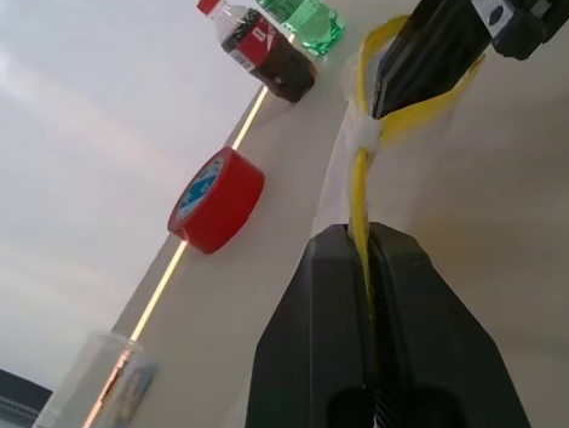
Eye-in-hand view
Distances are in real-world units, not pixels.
Q1. What's the straight distance from the spot at pixel column 434, row 75 over to the spot at pixel column 110, row 307?
A1. In the real scene, the spot at pixel column 434, row 75 and the spot at pixel column 110, row 307 are separated by 30.3 inches, point to point.

Q2. Ranking the spot at pixel column 16, row 361 and the spot at pixel column 434, row 75 by distance from the camera, which comes out farther?
A2. As for the spot at pixel column 16, row 361 and the spot at pixel column 434, row 75, the farther away is the spot at pixel column 16, row 361.

Q3. Between the spot at pixel column 252, row 173 and the spot at pixel column 173, row 245, what's closest to the camera?
A3. Checking the spot at pixel column 252, row 173 against the spot at pixel column 173, row 245, the one with less depth is the spot at pixel column 252, row 173.

Q4. Which is farther from the spot the photo was taken from, the spot at pixel column 110, row 307 or the spot at pixel column 143, row 314?
A4. Depth comparison of the spot at pixel column 110, row 307 and the spot at pixel column 143, row 314: the farther is the spot at pixel column 110, row 307.

